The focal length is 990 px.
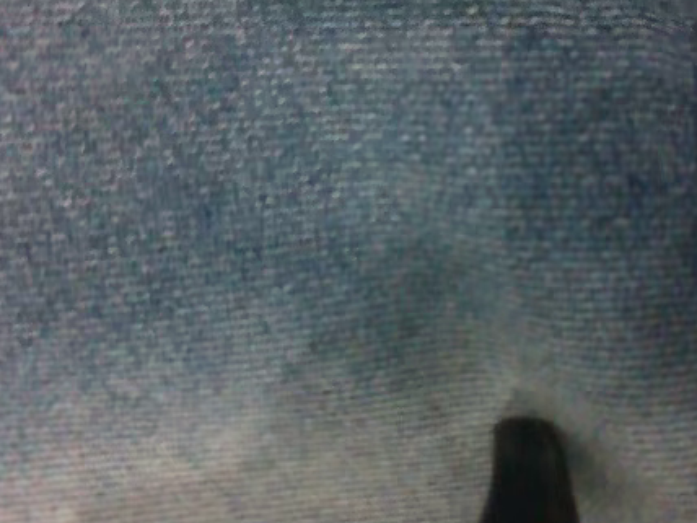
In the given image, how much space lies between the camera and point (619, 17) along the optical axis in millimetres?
110

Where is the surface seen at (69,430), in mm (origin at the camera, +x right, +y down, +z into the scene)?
(-34, 20, 123)

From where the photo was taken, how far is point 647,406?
11.5cm

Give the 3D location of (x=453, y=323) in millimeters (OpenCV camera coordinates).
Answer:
(13, 8, 122)

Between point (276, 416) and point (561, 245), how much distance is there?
0.040m

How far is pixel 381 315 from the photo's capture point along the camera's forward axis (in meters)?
0.121

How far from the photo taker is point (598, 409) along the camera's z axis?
11.7 cm

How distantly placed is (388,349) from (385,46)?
0.119 feet

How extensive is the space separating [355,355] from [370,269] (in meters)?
0.011

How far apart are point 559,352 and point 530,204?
19 millimetres

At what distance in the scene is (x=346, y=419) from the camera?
12.3 centimetres

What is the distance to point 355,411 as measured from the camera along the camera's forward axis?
123 mm

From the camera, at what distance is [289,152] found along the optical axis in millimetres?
115

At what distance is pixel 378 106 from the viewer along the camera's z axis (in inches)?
4.45

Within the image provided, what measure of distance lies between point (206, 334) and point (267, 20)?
3.7cm

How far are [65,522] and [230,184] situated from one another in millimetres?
48

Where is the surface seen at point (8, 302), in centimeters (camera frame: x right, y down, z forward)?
(-3.9, 0.5, 11.9)

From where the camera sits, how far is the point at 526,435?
0.117 meters
